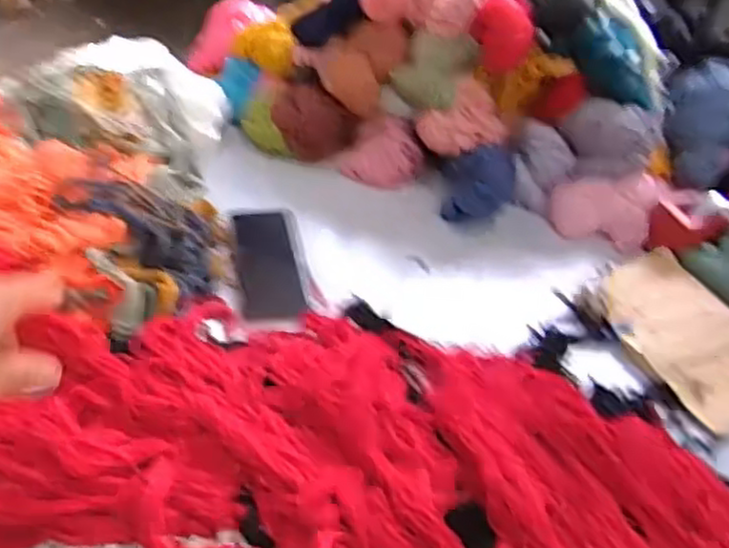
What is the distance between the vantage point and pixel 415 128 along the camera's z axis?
0.93 meters

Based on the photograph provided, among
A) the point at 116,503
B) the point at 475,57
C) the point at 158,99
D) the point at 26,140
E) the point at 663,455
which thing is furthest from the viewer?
the point at 475,57

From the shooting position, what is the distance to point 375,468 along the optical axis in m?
0.58

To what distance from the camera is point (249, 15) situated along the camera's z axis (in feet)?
3.54

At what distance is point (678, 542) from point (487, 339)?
26.4cm

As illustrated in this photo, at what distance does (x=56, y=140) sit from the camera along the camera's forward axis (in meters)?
0.72

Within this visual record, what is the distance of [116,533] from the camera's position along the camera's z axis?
1.790 ft

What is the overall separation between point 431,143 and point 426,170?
39 mm

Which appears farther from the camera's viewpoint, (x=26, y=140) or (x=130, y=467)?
(x=26, y=140)

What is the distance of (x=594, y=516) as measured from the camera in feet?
1.96

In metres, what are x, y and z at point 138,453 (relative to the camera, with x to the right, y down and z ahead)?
(-0.182, 0.145, 0.567)

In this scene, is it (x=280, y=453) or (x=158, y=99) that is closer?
(x=280, y=453)

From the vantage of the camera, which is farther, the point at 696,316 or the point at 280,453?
the point at 696,316

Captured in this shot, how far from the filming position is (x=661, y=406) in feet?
2.39

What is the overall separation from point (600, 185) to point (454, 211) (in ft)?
0.63

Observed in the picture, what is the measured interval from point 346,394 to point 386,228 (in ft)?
1.07

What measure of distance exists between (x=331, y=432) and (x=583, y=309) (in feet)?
1.16

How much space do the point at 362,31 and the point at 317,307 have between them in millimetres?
384

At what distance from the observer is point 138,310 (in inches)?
26.35

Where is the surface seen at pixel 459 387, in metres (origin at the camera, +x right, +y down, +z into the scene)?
(0.090, 0.108, 0.680)

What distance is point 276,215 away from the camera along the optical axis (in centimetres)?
85.6

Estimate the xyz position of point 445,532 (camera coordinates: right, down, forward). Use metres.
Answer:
(0.062, 0.200, 0.552)

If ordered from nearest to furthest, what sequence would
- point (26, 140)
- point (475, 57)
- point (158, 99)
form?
point (26, 140), point (158, 99), point (475, 57)
